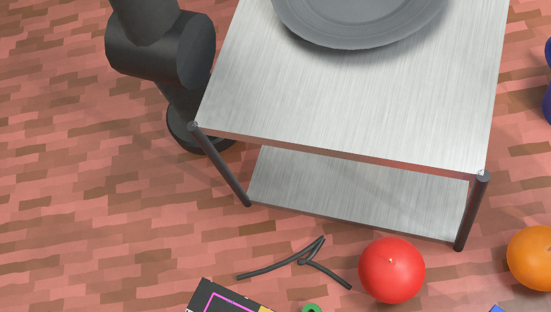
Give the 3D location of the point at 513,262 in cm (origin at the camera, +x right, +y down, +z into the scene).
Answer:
(26.1, 11.6, 59.7)

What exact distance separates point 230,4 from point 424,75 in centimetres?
47.4

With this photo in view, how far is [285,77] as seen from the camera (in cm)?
54.4

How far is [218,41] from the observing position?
34.31 inches

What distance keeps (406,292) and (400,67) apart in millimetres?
248

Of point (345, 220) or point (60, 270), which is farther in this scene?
point (60, 270)

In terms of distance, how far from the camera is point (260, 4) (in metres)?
0.59

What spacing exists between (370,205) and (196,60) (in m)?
0.28

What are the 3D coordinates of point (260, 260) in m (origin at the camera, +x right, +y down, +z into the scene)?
(-0.019, 0.135, 0.704)

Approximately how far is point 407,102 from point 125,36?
31.9 cm

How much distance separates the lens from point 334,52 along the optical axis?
545mm

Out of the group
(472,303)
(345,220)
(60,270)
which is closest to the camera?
(472,303)

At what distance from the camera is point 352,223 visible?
691mm

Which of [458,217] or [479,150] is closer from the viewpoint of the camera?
[479,150]

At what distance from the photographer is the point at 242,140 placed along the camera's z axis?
54.0 centimetres

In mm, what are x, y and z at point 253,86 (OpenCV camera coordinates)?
(-22, -69, 547)

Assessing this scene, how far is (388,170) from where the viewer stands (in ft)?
2.31

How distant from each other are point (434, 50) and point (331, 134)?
0.13 metres

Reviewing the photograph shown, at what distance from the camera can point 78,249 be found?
0.77 meters

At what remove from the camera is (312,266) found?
68.3 cm

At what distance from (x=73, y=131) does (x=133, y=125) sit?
10.2cm

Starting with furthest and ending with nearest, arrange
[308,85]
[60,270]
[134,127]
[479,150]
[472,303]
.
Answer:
[134,127]
[60,270]
[472,303]
[308,85]
[479,150]
